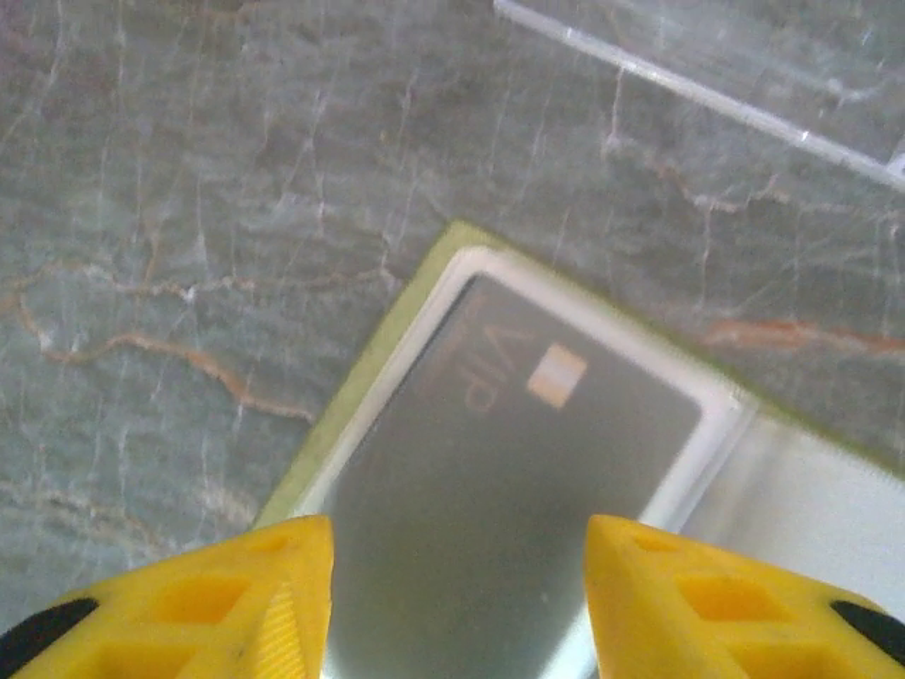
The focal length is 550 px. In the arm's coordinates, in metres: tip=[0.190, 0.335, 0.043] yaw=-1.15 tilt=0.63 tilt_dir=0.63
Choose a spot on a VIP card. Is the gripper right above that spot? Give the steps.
VIP card: at (495, 467)
Spot straight below the gripper: (475, 522)
Error right in the picture ≈ 0.005 m
Error up in the picture ≈ 0.011 m
Picture right, in the arm's axes = (cos(yaw), sin(yaw)) = (cos(-1.15), sin(-1.15)) = (0.408, -0.913)
Picture up, in the arm's axes = (-sin(yaw), cos(yaw)) = (0.913, 0.408)
Move = error right × picture right + error up × picture up = 0.005 × (0.408, -0.913) + 0.011 × (0.913, 0.408) = (0.012, 0.000) m
Goal = tip + move = (0.190, 0.335) + (0.012, 0.000) = (0.202, 0.335) m
Length of the move = √(0.012² + 0.000²) = 0.012 m
Lined up (within 0.02 m)? 0.012 < 0.02, so yes
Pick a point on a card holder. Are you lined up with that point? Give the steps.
Card holder: at (354, 389)
Spot straight below the gripper: (475, 522)
Error right in the picture ≈ -0.028 m
Error up in the picture ≈ 0.028 m
Picture right, in the arm's axes = (cos(yaw), sin(yaw)) = (cos(-1.15), sin(-1.15)) = (0.408, -0.913)
Picture up, in the arm's axes = (-sin(yaw), cos(yaw)) = (0.913, 0.408)
Move = error right × picture right + error up × picture up = -0.028 × (0.408, -0.913) + 0.028 × (0.913, 0.408) = (0.014, 0.037) m
Goal = tip + move = (0.190, 0.335) + (0.014, 0.037) = (0.204, 0.372) m
Length of the move = √(0.014² + 0.037²) = 0.040 m
Lined up (within 0.02 m)? 0.040 ≥ 0.02, so no
